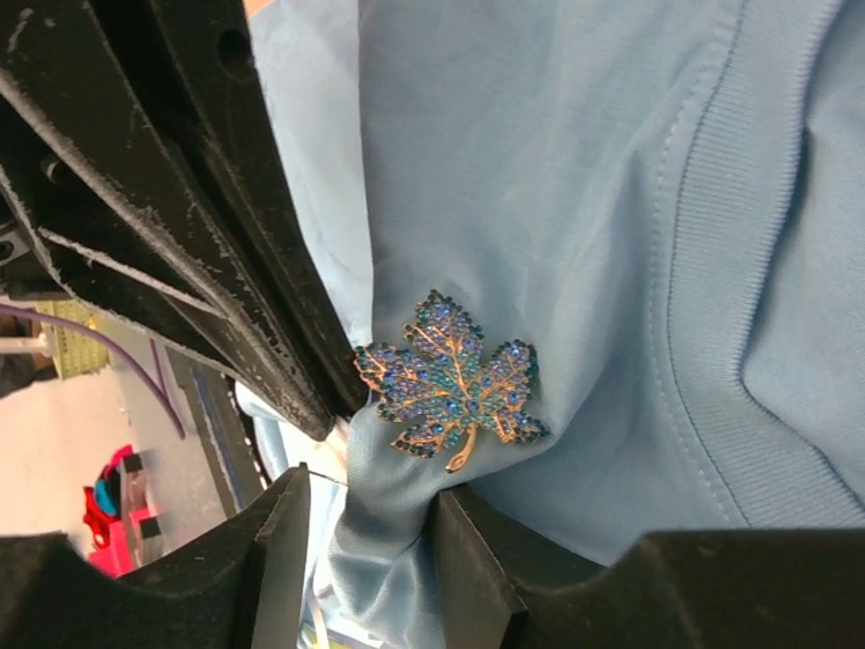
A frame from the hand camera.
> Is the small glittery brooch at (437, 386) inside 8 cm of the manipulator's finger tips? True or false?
true
